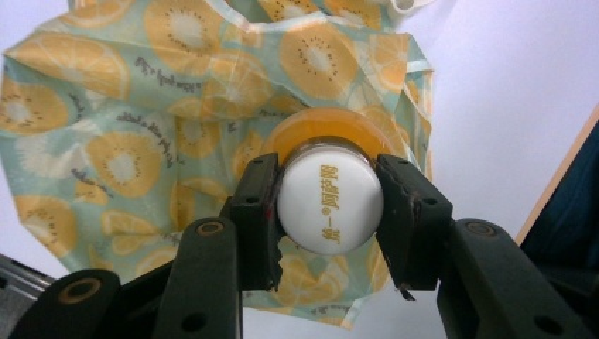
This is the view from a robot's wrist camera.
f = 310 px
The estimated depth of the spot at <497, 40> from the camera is 242 mm.
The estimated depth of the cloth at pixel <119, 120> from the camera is 189 mm.
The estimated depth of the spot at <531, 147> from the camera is 252 mm.
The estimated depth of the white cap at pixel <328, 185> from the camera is 90 mm.
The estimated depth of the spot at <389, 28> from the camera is 227 mm.
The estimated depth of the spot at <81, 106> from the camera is 187 mm.
